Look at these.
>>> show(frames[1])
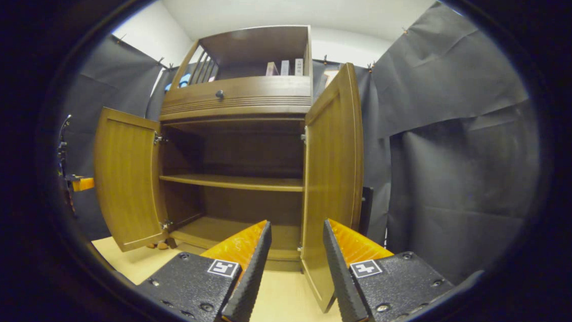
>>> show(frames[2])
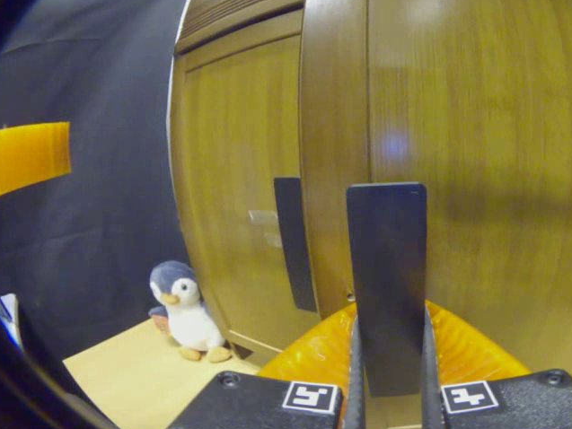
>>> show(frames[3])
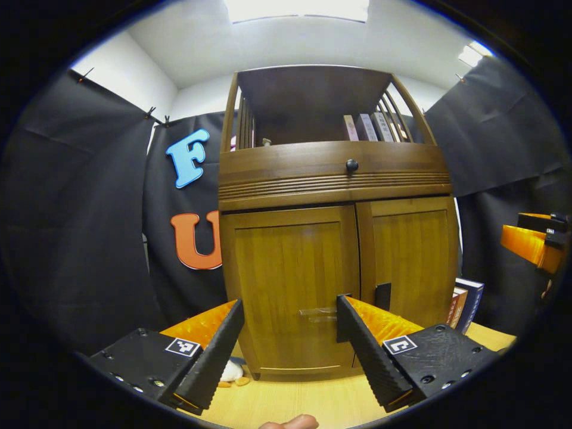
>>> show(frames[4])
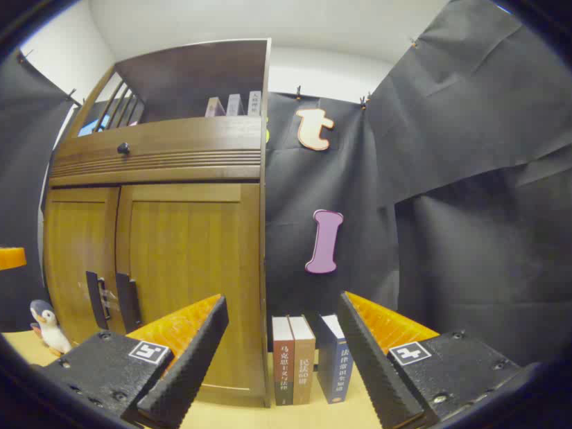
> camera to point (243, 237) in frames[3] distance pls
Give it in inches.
13.4 inches
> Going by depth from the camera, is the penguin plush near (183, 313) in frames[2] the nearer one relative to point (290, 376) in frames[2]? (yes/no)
no
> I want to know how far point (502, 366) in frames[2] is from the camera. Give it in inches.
2.5 inches
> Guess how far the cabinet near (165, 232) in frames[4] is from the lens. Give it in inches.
13.9 inches
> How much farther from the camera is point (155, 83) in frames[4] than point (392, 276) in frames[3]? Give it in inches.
12.4 inches
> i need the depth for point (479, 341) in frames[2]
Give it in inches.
3.2 inches
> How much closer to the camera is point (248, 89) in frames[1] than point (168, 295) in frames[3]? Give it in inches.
10.1 inches
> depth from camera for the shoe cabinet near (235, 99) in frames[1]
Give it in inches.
17.9 inches
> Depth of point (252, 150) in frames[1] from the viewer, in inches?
30.4 inches
